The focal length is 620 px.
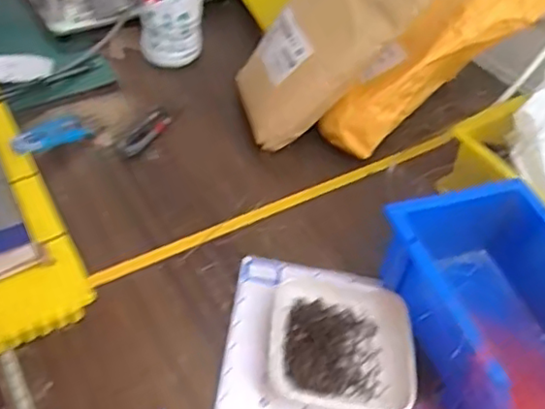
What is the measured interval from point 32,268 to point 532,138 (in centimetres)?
40.5

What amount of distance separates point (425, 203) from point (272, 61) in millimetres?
218

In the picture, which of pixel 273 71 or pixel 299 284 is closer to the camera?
pixel 299 284

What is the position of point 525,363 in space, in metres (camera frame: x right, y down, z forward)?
(0.169, 0.106, 0.451)

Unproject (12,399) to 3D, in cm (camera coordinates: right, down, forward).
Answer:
(-17.5, 13.1, 41.6)

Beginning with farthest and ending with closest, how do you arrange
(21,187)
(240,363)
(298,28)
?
(298,28) > (21,187) > (240,363)

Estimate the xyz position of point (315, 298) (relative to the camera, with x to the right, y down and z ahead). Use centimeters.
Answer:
(3.2, 7.2, 49.4)

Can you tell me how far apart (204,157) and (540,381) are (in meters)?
0.32

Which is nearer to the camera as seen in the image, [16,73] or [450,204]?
[450,204]

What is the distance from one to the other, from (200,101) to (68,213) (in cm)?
19.2

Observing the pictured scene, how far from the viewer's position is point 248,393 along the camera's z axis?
443mm

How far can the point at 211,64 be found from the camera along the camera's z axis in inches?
27.55

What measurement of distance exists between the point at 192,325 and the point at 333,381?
109 millimetres

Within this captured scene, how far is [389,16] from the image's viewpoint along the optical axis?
534 mm

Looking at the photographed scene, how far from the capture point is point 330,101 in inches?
23.10

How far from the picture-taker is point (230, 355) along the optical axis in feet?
1.52

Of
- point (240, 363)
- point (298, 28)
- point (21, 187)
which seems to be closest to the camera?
point (240, 363)

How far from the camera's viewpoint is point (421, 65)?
563 mm

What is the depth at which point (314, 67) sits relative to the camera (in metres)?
0.57

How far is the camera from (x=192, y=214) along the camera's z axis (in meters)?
0.55

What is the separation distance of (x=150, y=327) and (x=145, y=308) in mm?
16

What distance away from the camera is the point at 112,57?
27.72 inches

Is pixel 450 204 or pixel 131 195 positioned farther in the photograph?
pixel 131 195
